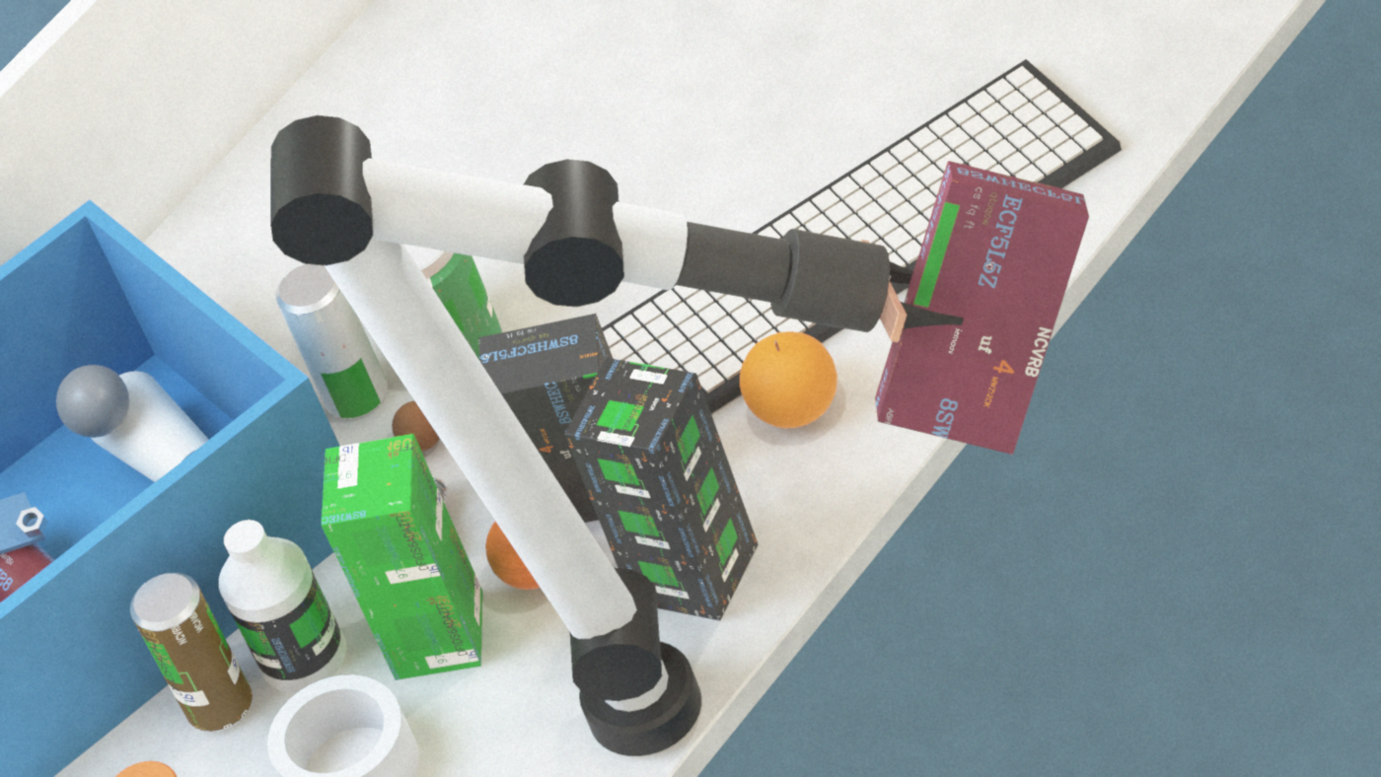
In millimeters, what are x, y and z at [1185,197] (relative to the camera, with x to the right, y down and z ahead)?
(481, -186, 4211)

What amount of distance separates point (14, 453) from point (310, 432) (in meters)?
0.337

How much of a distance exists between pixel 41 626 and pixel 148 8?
1.968 ft

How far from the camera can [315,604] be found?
3203 mm

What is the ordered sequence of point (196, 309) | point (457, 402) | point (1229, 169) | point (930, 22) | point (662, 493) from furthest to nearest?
point (1229, 169) → point (930, 22) → point (196, 309) → point (662, 493) → point (457, 402)

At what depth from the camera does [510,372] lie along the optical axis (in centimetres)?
318.6

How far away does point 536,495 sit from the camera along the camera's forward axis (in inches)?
115.78

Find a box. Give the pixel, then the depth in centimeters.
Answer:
(402, 556), 312.2 centimeters

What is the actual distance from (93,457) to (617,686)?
1.941 ft

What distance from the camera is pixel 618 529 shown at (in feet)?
10.332

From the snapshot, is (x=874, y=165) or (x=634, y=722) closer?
(x=634, y=722)

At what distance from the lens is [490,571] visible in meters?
3.279

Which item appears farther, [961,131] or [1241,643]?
[1241,643]

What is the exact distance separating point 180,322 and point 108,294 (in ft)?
0.337

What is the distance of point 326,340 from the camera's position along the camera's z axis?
3.344 meters

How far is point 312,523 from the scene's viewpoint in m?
3.298

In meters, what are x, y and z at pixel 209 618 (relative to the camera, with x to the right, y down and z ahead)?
(-0.352, 0.169, 3.171)

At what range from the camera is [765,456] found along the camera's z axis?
3289mm
